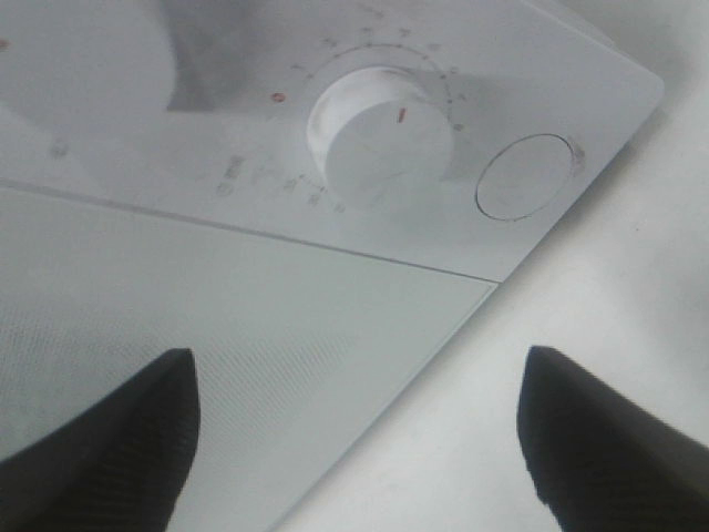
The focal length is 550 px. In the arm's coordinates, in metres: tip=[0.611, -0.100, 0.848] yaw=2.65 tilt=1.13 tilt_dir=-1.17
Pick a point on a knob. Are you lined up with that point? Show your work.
Knob: pixel (371, 137)
Spot straight below the gripper: (662, 387)
Error right in the image ≈ -0.002 m
Error up in the image ≈ 0.060 m
Image right, in the arm's axes = (cos(yaw), sin(yaw)) = (cos(2.65), sin(2.65)) = (-0.882, 0.472)
Image up, in the arm's axes = (-sin(yaw), cos(yaw)) = (-0.472, -0.882)
Move = error right × image right + error up × image up = -0.002 × (-0.882, 0.472) + 0.060 × (-0.472, -0.882) = (-0.027, -0.054) m
Goal = tip + move = (0.611, -0.100) + (-0.027, -0.054) = (0.584, -0.154) m
Distance to move = √((-0.027)² + (-0.054)²) = 0.060 m
Lined up (within 0.02 m)? 0.060 ≥ 0.02, so no
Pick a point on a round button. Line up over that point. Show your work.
Round button: pixel (523, 178)
Spot straight below the gripper: (662, 387)
Error right in the image ≈ -0.013 m
Error up in the image ≈ 0.067 m
Image right, in the arm's axes = (cos(yaw), sin(yaw)) = (cos(2.65), sin(2.65)) = (-0.882, 0.472)
Image up, in the arm's axes = (-sin(yaw), cos(yaw)) = (-0.472, -0.882)
Move = error right × image right + error up × image up = -0.013 × (-0.882, 0.472) + 0.067 × (-0.472, -0.882) = (-0.020, -0.065) m
Goal = tip + move = (0.611, -0.100) + (-0.020, -0.065) = (0.591, -0.165) m
Distance to move = √((-0.020)² + (-0.065)²) = 0.068 m
Already lined up (within 0.02 m)? 0.068 ≥ 0.02, so no
